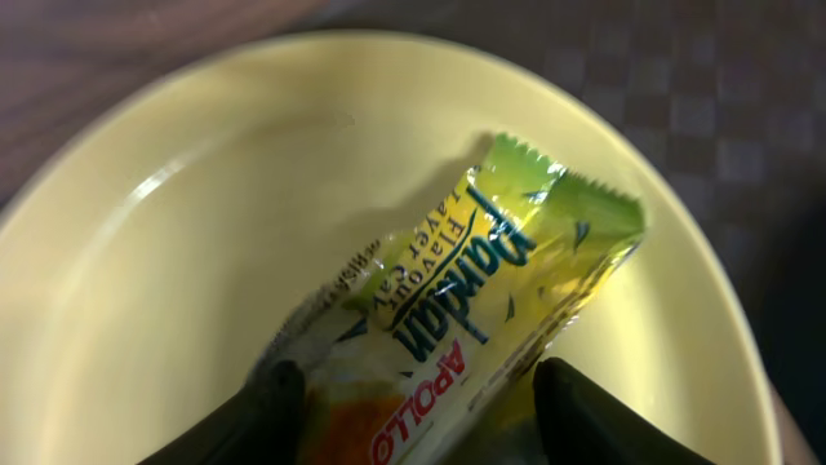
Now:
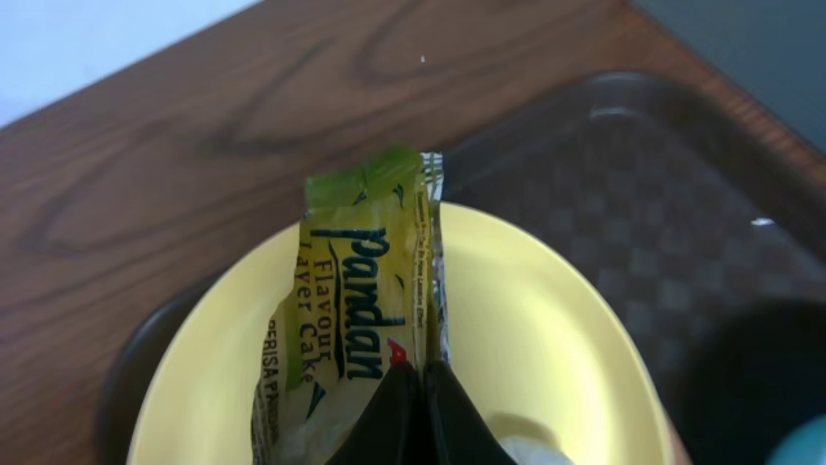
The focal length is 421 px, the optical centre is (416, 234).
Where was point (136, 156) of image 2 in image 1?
out of view
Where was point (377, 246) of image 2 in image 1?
moved
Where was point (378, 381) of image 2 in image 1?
on the gripper
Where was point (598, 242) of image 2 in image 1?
[624, 95]
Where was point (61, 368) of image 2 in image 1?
out of view
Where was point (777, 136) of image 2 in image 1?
out of view
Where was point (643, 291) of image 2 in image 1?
[693, 159]
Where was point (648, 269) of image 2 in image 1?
[699, 128]
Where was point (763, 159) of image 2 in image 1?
out of view
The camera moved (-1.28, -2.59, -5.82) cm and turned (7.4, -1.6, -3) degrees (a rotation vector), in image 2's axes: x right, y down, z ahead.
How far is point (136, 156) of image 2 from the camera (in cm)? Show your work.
Match in image 1: out of view, so can't triangulate
Estimated depth ≈ 24.4 cm
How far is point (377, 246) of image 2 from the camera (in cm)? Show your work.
Match in image 1: it moved, so can't triangulate
Estimated depth ≈ 10.5 cm
